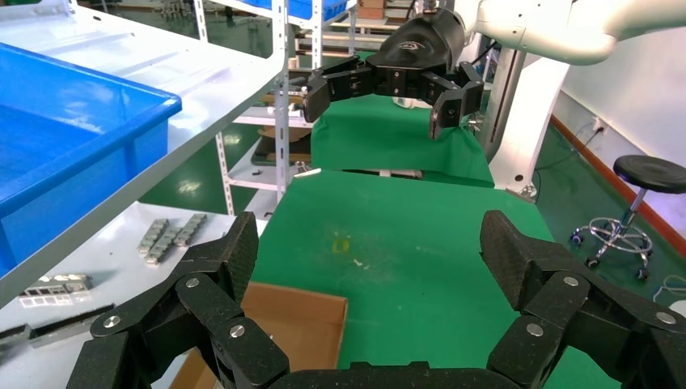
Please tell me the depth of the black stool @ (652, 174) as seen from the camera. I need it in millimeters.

1641

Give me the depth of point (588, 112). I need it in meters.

2.936

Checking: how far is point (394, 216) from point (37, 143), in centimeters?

59.6

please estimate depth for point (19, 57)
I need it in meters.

0.381

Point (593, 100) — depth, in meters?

2.894

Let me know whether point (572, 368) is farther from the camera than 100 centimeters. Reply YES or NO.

NO

